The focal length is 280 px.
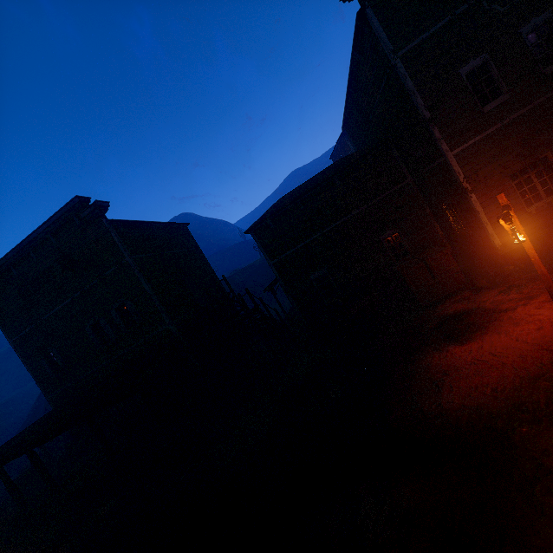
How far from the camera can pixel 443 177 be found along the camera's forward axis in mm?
11277

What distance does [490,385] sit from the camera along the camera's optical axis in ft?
20.8

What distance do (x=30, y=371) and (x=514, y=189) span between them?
84.7 feet

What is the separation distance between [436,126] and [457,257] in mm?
7437

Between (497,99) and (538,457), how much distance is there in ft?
35.8

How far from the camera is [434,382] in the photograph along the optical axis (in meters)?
7.42

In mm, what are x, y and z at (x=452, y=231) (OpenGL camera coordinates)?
(8463, 2145, -13325)

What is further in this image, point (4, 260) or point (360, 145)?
point (360, 145)

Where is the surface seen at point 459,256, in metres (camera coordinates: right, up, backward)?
(9.54, 1.06, -14.45)

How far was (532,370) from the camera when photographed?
6.10m

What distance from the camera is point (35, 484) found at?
16259 mm

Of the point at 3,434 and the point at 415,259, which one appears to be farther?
the point at 3,434

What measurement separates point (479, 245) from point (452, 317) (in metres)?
3.87

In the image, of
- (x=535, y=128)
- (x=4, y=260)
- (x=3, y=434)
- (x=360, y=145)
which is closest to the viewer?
(x=535, y=128)

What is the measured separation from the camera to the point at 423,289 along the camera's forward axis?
11.8 meters

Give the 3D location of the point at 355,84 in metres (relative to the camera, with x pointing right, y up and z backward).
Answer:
(4.07, 9.88, -14.27)

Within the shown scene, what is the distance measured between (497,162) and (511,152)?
521mm

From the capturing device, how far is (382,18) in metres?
9.82

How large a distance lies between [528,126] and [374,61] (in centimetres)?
615

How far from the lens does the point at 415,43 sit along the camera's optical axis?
9.75 meters

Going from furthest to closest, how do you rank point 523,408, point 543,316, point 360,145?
point 360,145, point 543,316, point 523,408

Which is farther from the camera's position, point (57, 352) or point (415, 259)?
point (57, 352)

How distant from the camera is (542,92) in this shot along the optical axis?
30.6 ft
